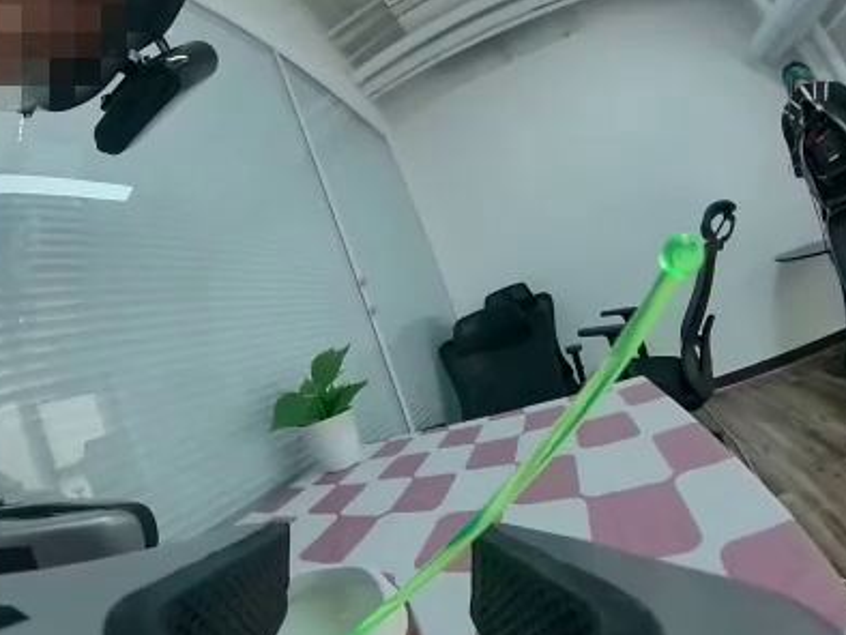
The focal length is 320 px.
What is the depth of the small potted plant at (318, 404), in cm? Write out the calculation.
True size ≈ 19.6 cm
Endpoints: (315, 457), (321, 354)
Size in pixels = √((321 − 315)² + (457 − 354)²) = 103 px
Distance = focal length × true size ÷ size in pixels = 320 × 19.6 ÷ 103 = 60.9 cm
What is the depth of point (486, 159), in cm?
196.4
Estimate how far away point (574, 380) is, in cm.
169.1
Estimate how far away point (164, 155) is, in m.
0.57
